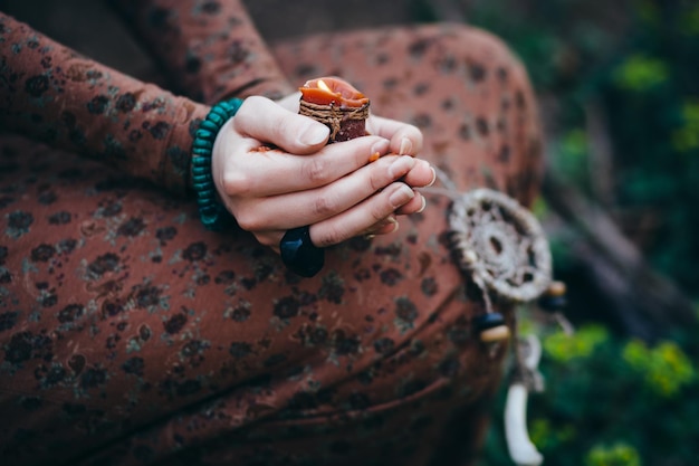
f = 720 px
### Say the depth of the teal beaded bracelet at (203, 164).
434 mm.

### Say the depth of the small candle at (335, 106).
388 mm.

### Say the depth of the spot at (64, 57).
455 mm.

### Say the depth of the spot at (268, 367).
458 mm.

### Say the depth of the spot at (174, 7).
553 mm.

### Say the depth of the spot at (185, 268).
455 mm.

